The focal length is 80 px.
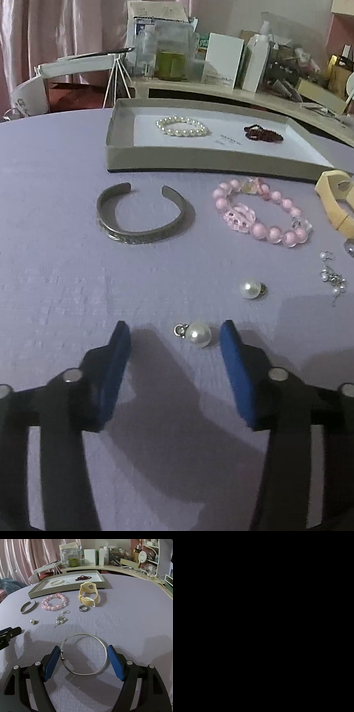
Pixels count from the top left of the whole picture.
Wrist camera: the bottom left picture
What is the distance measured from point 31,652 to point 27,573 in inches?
50.08

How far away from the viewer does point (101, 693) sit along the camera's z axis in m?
0.085

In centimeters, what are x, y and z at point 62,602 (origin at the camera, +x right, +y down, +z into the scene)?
(-7.0, -6.6, 22.2)

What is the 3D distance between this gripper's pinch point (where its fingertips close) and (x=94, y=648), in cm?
1.6

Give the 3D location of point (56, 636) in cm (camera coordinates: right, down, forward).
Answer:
(-5.7, 2.1, 15.1)

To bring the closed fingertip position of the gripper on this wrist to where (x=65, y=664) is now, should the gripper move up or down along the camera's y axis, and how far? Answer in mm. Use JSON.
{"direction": "down", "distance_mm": 25}

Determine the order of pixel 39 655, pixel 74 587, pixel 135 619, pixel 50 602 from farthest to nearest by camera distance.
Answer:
pixel 74 587 → pixel 50 602 → pixel 135 619 → pixel 39 655

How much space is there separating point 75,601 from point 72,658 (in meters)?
0.157

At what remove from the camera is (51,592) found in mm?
259

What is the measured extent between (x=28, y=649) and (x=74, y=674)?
107mm

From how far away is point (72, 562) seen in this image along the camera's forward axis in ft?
1.964

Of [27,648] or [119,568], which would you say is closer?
[27,648]

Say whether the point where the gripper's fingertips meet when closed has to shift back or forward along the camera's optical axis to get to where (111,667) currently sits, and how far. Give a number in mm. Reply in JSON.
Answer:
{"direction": "back", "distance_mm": 20}

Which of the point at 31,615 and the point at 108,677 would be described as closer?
the point at 108,677

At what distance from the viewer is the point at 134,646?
4.99 inches

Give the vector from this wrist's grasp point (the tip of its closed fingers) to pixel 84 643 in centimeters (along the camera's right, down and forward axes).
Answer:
(0.0, -0.5, 0.9)

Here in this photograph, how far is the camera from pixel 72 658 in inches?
4.80

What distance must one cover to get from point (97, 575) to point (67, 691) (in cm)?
46.3

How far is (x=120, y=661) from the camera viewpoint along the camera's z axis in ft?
0.243

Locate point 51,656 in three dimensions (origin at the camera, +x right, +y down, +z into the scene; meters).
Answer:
(-0.039, 0.035, 0.083)

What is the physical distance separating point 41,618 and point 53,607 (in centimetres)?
4.3

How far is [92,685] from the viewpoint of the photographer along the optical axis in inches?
3.69

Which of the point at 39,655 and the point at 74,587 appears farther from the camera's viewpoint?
the point at 74,587

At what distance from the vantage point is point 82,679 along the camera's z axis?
10.1 cm

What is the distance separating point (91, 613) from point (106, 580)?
23.7 cm

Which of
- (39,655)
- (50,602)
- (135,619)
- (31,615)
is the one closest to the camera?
(39,655)

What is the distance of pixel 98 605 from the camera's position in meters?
0.203
